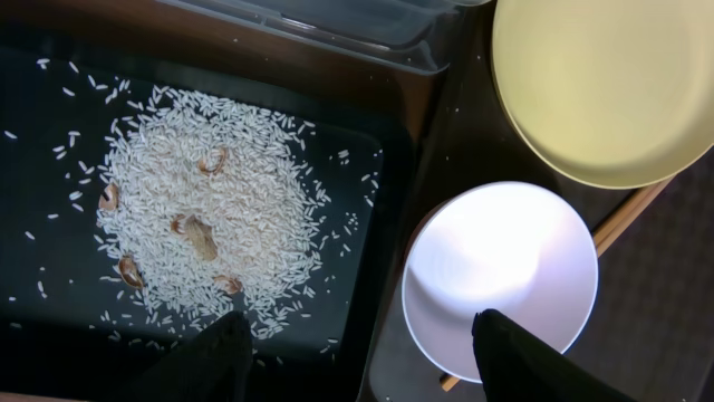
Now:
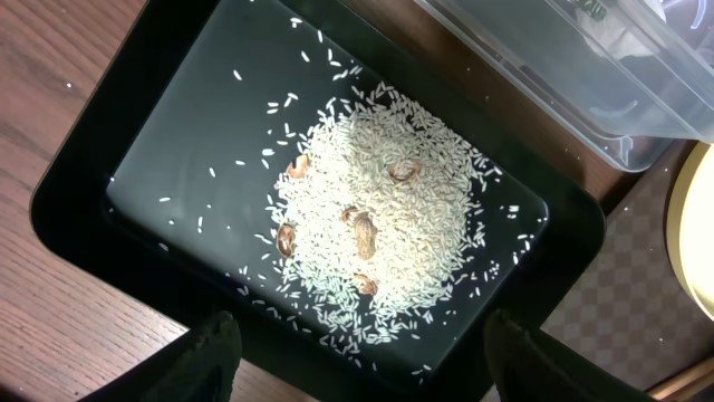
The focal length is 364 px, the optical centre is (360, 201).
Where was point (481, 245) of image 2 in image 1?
[327, 201]
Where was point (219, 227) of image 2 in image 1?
[62, 284]
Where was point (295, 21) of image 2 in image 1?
[42, 62]
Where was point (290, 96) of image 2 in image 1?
[72, 134]
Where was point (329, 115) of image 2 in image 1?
[118, 137]
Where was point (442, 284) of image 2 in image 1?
[306, 254]
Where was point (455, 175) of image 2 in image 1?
[268, 145]
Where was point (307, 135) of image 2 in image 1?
[106, 165]
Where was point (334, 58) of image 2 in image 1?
[97, 82]
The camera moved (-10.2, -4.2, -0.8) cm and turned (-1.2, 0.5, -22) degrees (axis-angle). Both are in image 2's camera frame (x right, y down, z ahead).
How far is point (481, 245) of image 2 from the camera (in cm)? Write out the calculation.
Same point in image 1: (327, 201)
Lens distortion: small
Without the rotation = (327, 201) rotated by (1.2, -0.5, 22) degrees = (328, 181)
Shift in x = 328 − 481 = -153 px
Pixels from centre = 328 − 360 = -32 px
Depth = (focal length × move right − pixels from centre × move ahead) ÷ shift = (364 × (-10.2) − (-32) × (-0.8)) ÷ (-153) = (-3712.8 − 25.6) ÷ (-153) = -3738.4 ÷ (-153) = 24.4 cm
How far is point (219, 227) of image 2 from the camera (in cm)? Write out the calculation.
Same point in image 1: (62, 284)
Lens distortion: small
Without the rotation = (62, 284) rotated by (1.2, -0.5, 22) degrees = (49, 158)
Shift in x = 49 − 219 = -170 px
Pixels from centre = 49 − 360 = -311 px
Depth = (focal length × move right − pixels from centre × move ahead) ÷ shift = (364 × (-10.2) − (-311) × (-0.8)) ÷ (-170) = (-3712.8 − 248.8) ÷ (-170) = -3961.6 ÷ (-170) = 23.3 cm
